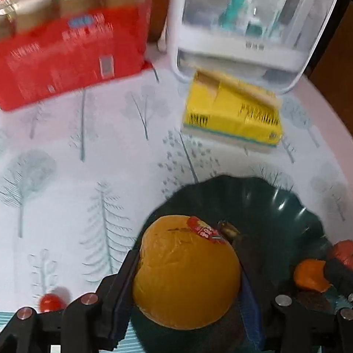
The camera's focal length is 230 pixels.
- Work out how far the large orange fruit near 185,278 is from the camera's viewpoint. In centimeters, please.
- 8.2 centimeters.
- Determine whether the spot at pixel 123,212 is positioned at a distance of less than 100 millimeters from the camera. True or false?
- False.
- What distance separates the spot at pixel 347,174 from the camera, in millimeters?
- 318 millimeters.
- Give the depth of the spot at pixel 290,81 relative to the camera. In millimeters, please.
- 375 millimeters.
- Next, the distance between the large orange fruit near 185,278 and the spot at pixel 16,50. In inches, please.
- 13.6 inches.
